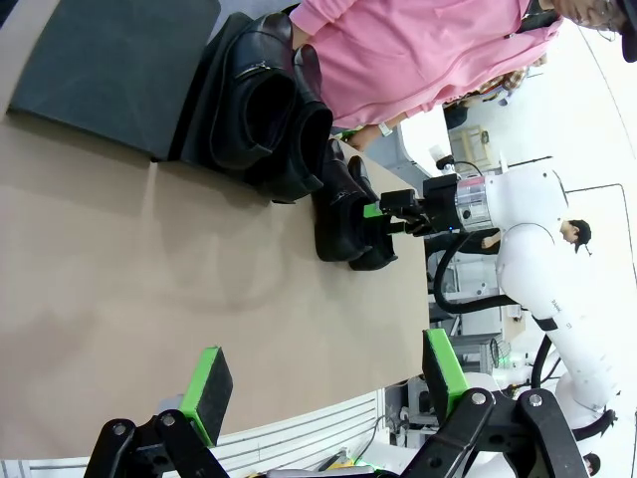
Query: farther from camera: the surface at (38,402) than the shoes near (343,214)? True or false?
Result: false
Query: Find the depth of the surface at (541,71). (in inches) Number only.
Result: 147
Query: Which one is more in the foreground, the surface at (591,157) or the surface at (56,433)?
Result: surface at (56,433)
